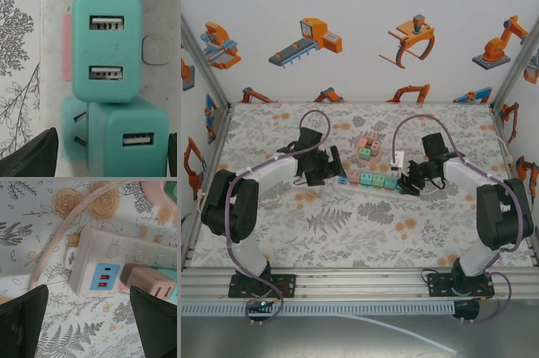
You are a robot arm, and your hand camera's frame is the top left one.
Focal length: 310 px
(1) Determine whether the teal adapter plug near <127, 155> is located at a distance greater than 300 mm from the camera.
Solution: no
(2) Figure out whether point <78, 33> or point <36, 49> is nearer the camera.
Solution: point <78, 33>
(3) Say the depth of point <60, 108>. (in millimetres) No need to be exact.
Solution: 161 mm
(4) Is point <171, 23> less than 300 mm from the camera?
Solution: yes
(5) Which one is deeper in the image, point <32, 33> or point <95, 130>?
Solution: point <32, 33>
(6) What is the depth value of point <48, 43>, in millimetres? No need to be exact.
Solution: 158 mm
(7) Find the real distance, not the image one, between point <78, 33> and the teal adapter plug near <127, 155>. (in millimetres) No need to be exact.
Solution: 48 mm
